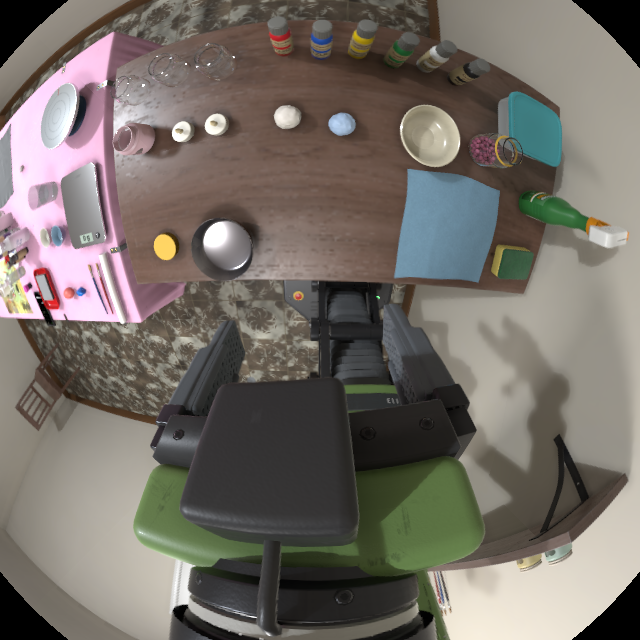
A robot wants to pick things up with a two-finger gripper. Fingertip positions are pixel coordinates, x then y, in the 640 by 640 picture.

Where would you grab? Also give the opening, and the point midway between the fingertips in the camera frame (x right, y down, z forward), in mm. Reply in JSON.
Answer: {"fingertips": [[262, 38], [299, 30]], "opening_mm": 49, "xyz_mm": [-51, -370, 155]}

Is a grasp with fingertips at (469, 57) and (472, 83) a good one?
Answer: Yes

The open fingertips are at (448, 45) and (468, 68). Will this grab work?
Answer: No

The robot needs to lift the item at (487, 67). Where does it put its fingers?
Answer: [[461, 57], [481, 83]]

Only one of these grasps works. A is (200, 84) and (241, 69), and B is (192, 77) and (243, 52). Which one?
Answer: B

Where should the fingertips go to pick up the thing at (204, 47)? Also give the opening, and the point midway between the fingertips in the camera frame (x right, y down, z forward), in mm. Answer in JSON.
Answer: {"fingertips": [[196, 77], [234, 47]], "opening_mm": 73, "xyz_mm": [-152, -376, 189]}

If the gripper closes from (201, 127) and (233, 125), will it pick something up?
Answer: Yes

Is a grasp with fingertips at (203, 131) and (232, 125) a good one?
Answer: Yes

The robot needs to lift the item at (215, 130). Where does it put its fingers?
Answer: [[209, 140], [226, 109]]

